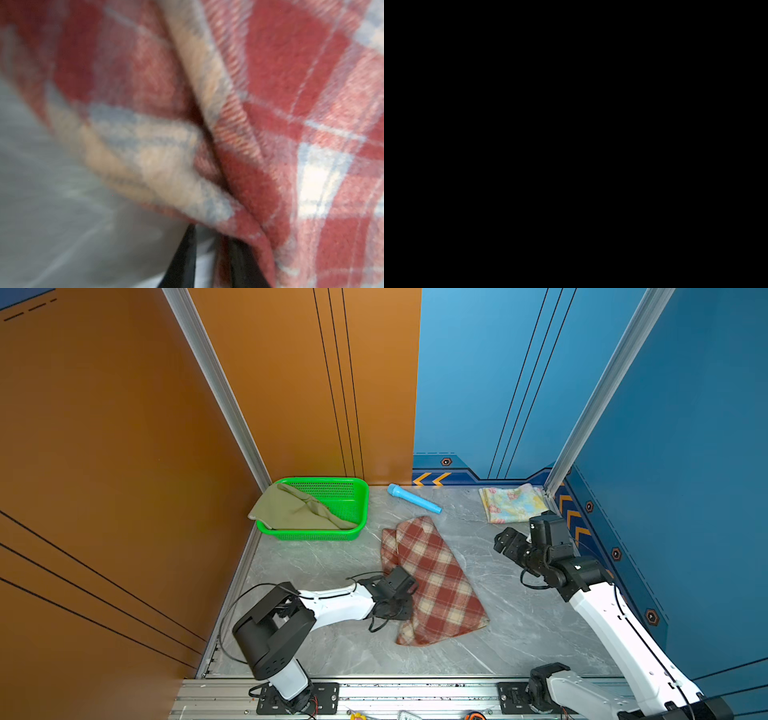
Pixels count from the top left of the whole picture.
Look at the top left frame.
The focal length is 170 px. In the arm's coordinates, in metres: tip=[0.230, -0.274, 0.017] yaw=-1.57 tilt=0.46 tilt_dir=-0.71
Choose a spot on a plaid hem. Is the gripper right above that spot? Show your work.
Plaid hem: at (316, 95)
Spot straight below the gripper: (210, 227)
Offset right in the image ≈ 0.047 m
Offset up in the image ≈ 0.072 m
Image right, in the arm's axes = (cos(yaw), sin(yaw)) = (cos(-1.57), sin(-1.57)) = (0.001, -1.000)
Image up, in the arm's axes = (-sin(yaw), cos(yaw)) = (1.000, 0.001)
Move = offset right × image right + offset up × image up = 0.047 × (0.001, -1.000) + 0.072 × (1.000, 0.001) = (0.072, -0.047) m
New position = tip + move = (0.230, -0.274) + (0.072, -0.047) = (0.302, -0.321) m
Length of the move = √(0.072² + (-0.047)²) = 0.086 m
Lined up (within 0.02 m)? 0.086 ≥ 0.02, so no
